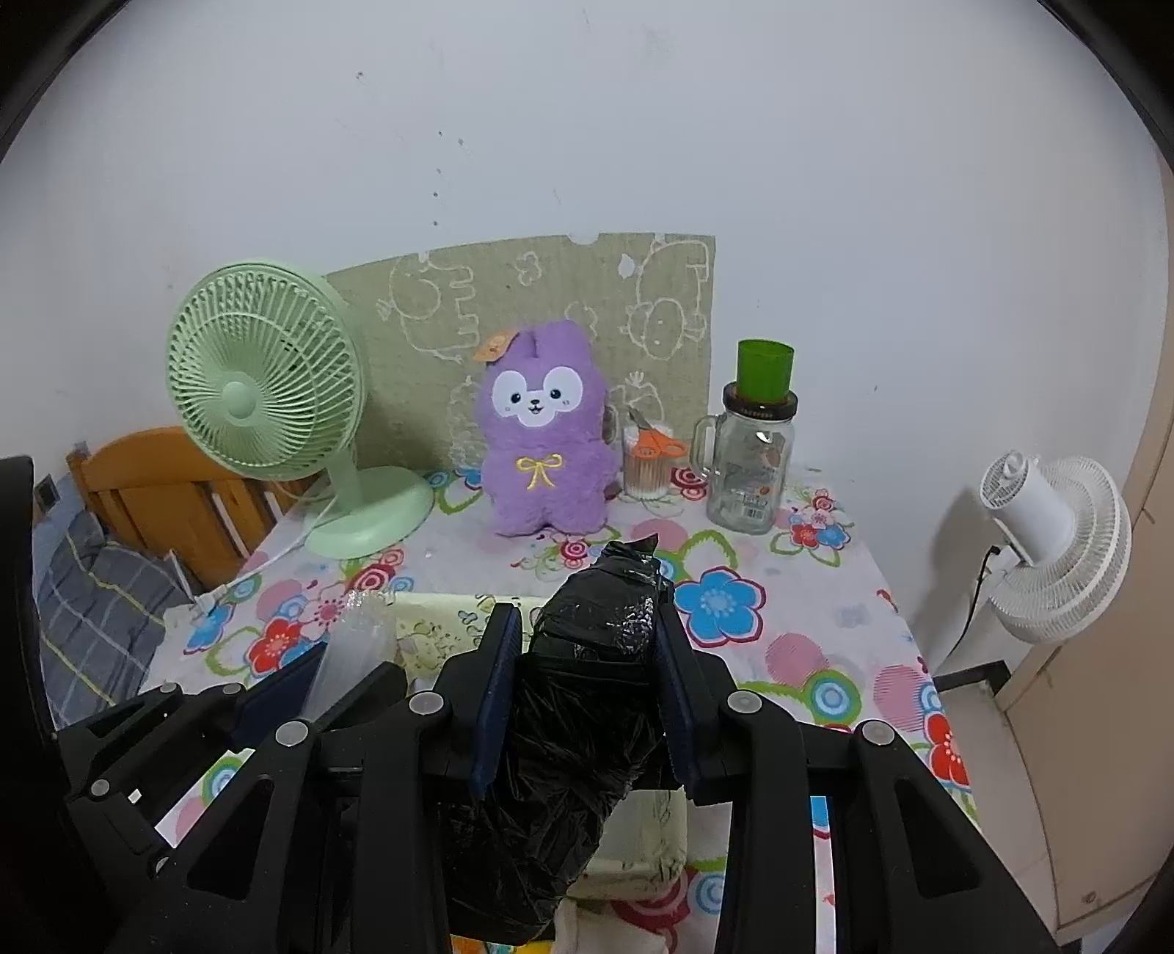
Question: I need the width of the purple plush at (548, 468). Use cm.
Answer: 11.7

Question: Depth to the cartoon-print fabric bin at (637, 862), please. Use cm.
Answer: 13.4

